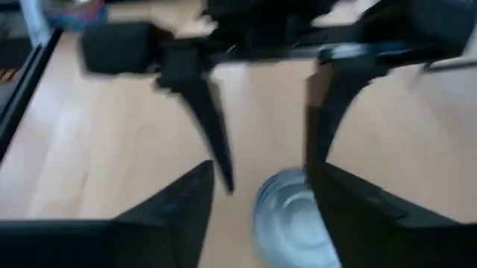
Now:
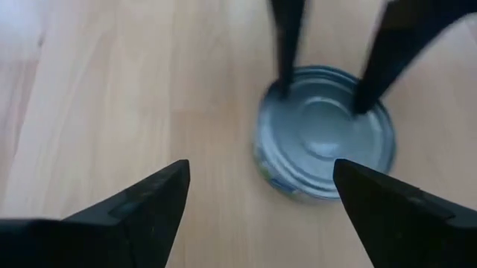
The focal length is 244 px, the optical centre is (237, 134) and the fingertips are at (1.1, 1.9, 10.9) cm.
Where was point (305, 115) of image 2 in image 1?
[286, 217]
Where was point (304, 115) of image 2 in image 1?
[285, 218]
